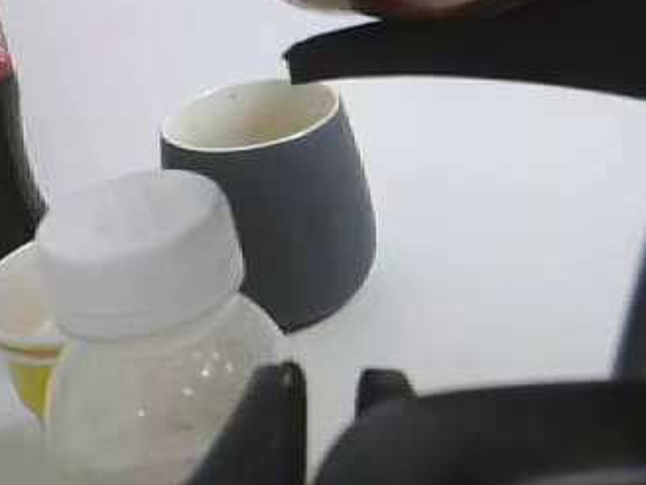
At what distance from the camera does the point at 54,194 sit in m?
0.520

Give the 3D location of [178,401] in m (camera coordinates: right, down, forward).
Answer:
(-0.029, 0.031, 0.194)

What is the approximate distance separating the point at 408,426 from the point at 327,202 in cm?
31.3

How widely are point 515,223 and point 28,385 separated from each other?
0.835ft

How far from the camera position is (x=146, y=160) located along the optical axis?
579 millimetres

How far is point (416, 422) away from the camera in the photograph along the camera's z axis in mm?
76

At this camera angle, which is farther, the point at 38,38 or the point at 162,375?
the point at 38,38

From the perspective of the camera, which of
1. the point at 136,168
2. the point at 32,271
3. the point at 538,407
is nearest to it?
the point at 538,407

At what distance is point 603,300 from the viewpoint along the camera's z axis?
0.395 m

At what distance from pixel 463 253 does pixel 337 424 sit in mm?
124

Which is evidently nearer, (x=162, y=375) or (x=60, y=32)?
(x=162, y=375)

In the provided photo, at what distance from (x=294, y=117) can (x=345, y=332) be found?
0.100 meters

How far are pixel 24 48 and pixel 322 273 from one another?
0.688 ft

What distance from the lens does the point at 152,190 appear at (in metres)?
0.205

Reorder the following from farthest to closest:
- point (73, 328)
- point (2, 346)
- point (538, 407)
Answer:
point (2, 346) > point (73, 328) > point (538, 407)

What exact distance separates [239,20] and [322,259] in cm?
28.9

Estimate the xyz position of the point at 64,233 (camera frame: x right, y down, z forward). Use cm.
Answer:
(-5.1, -0.2, 19.1)

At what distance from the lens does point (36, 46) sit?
493 millimetres

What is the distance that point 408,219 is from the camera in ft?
1.563

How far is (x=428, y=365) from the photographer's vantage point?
373 mm

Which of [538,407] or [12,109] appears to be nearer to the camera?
[538,407]

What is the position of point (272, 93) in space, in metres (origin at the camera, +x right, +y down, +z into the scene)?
(-0.023, -0.068, 0.437)

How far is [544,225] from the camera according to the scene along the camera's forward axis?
455mm
